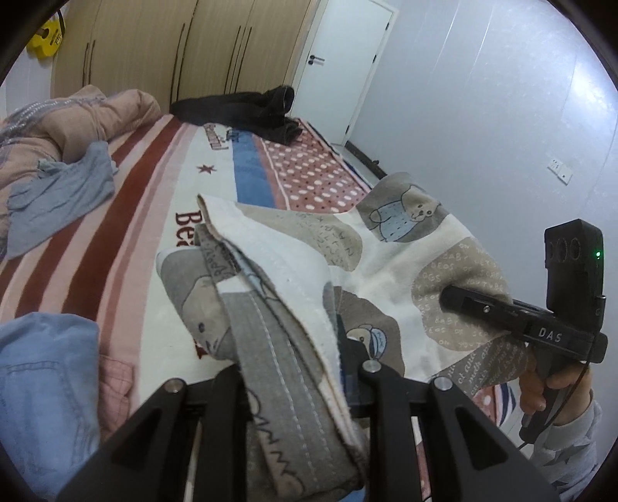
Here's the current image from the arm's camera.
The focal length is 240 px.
How far off is the point at (318, 391) from whoever took this picture? In centimeters, please. Reply in plain English.

Roughly 6.2 centimetres.

Give me the depth of the point at (294, 339). In centimeters, please. Reply in plain English.

It's about 7.2 centimetres away.

How far away does the point at (263, 134) sit from the point where this was shot? In centimeters, please. Reply in plain English.

About 75.7 centimetres.

How far is the point at (226, 188) from where the picture was taken? In centimeters, please. Reply in plain English.

That's 48.6 centimetres.

For this image, is the point at (322, 355) less than 5 centimetres away from the camera? Reply YES or NO.

NO

